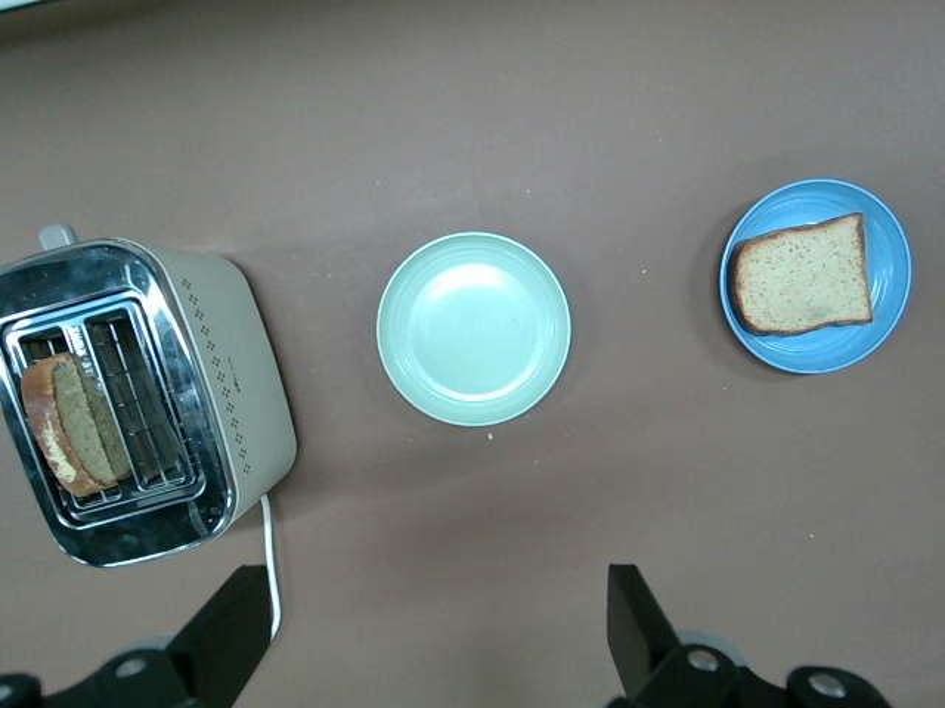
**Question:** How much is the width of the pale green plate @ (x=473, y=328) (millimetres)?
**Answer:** About 198 millimetres, judging by the image.

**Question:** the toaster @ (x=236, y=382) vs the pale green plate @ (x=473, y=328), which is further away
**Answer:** The pale green plate is more distant.

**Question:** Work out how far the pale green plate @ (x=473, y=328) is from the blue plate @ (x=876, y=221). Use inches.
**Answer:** I get 17.0 inches.

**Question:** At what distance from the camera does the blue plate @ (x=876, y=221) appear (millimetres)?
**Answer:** The blue plate @ (x=876, y=221) sits about 586 millimetres away.

